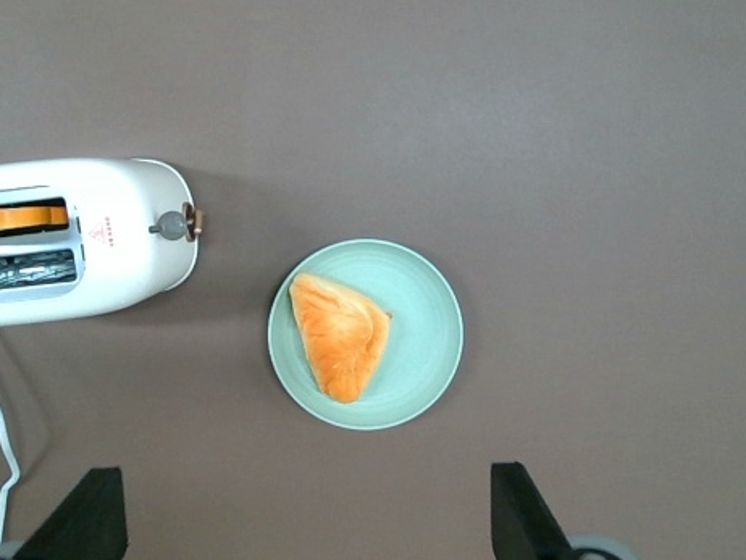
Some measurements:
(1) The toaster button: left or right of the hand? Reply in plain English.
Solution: The toaster button is positioned to the gripper's left.
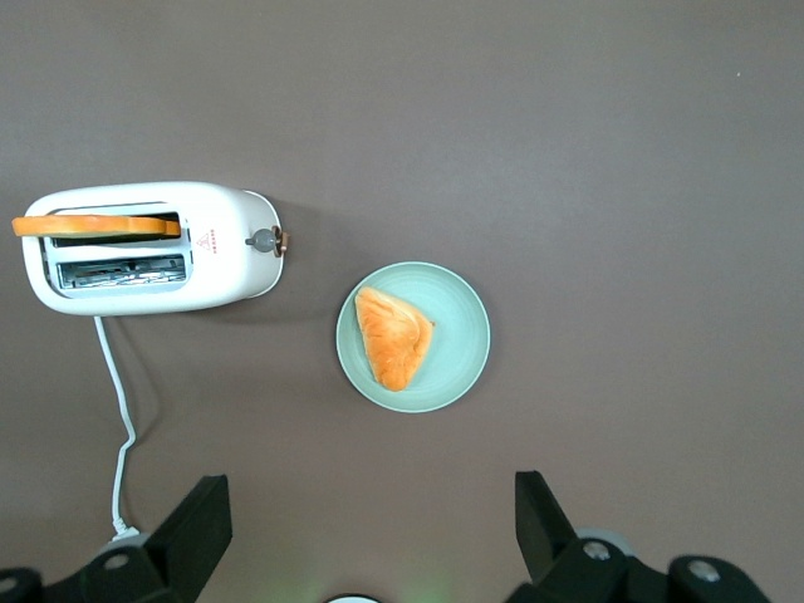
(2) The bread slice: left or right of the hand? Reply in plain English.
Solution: The bread slice is positioned to the gripper's left.
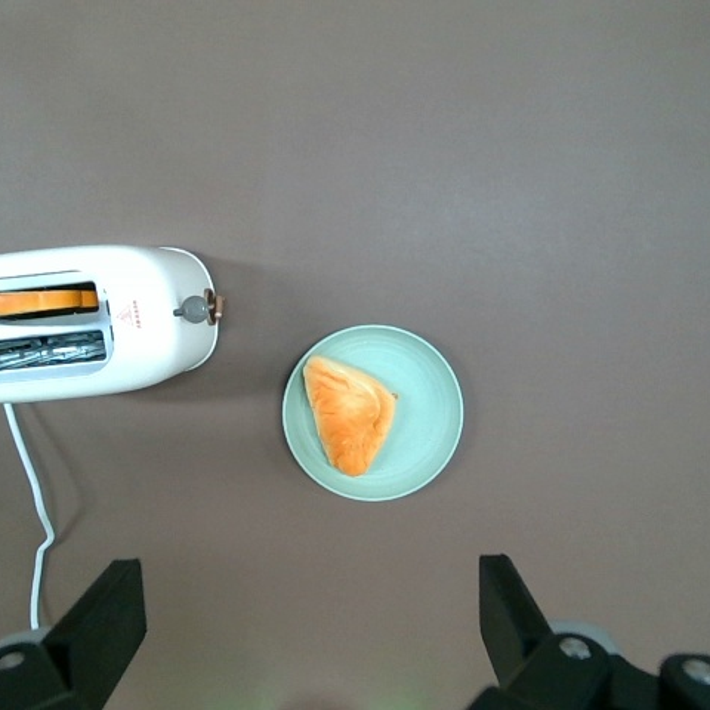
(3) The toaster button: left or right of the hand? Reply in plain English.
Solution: The toaster button is positioned to the gripper's left.
